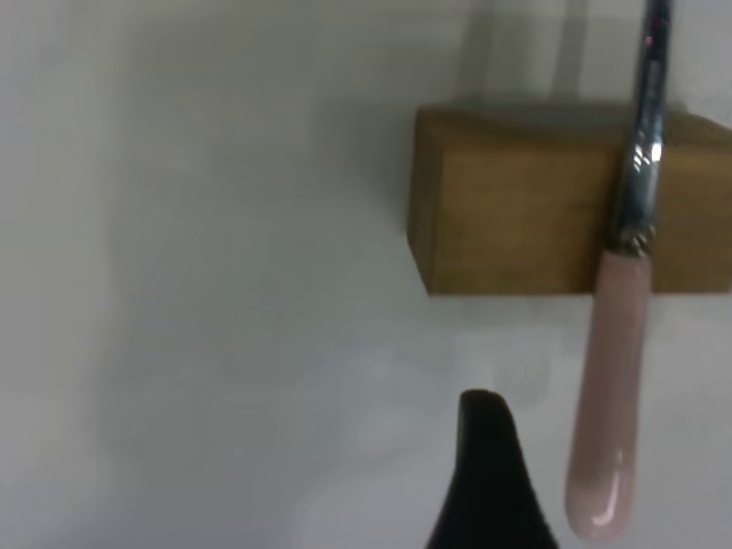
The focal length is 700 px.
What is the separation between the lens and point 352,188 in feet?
0.539

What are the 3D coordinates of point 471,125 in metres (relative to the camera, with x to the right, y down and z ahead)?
(0.021, -0.033, 0.147)

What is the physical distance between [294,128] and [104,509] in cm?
11.6

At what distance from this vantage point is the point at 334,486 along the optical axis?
7.69 inches

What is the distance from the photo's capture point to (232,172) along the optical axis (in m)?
0.160

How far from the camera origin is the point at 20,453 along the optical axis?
183 mm

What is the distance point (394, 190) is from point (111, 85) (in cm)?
6.6

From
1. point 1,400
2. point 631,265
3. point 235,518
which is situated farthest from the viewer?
point 235,518

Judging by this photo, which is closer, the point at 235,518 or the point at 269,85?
the point at 269,85

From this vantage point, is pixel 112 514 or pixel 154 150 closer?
pixel 154 150

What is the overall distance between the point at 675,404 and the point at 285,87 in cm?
13.4

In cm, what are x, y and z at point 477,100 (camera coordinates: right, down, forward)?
(2.3, -4.1, 15.9)

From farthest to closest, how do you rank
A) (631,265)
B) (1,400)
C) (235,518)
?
(235,518)
(1,400)
(631,265)

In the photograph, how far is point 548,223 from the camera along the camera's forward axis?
0.448 ft

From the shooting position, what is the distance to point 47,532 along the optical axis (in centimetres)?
19.3

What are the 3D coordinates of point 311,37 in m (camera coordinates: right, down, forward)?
(-0.013, -0.052, 0.150)

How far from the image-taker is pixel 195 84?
15.2cm

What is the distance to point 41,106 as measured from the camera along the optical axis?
0.151 m

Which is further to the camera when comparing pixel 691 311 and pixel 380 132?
pixel 691 311

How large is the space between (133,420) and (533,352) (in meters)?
0.105

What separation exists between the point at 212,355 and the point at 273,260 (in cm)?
3.0

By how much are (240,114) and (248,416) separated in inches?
3.08

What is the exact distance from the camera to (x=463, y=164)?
0.428ft
